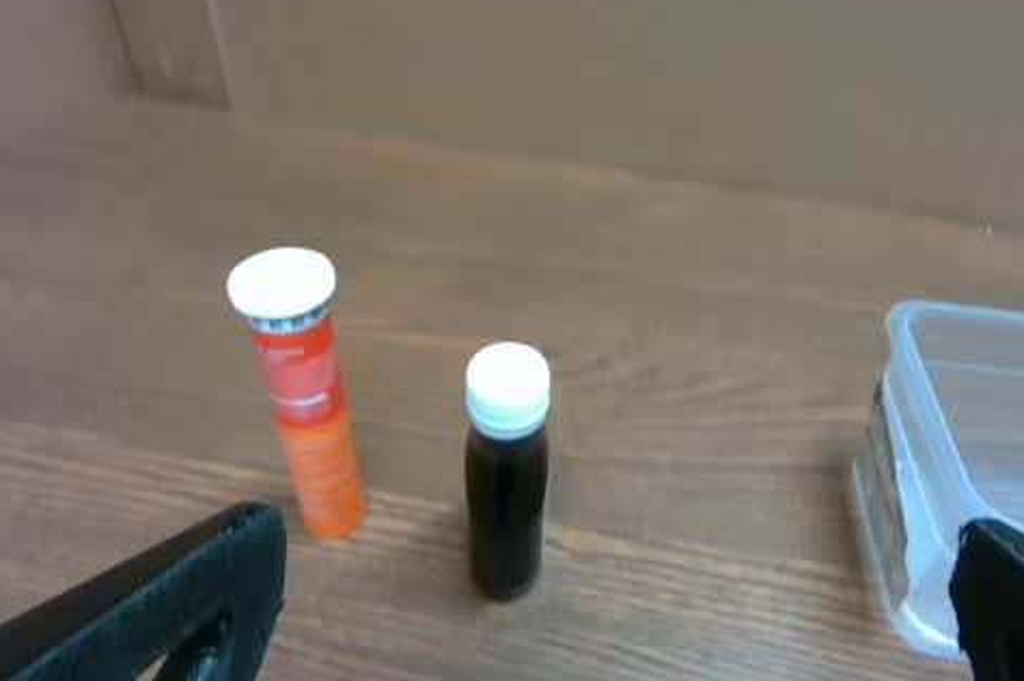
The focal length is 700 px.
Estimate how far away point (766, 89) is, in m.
0.581
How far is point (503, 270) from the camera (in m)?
0.488
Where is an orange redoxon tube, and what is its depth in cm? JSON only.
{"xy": [281, 283], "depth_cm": 23.7}
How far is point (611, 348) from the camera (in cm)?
43.4
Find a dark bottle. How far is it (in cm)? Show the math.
Position in the image: (507, 371)
Edge pixels: (466, 471), (546, 471)
Size in pixels = 546 - 466 = 80 px
Physical size: about 2.9 cm
Depth = focal length * physical size / size in pixels = 700 * 2.9 / 80 = 25.4 cm
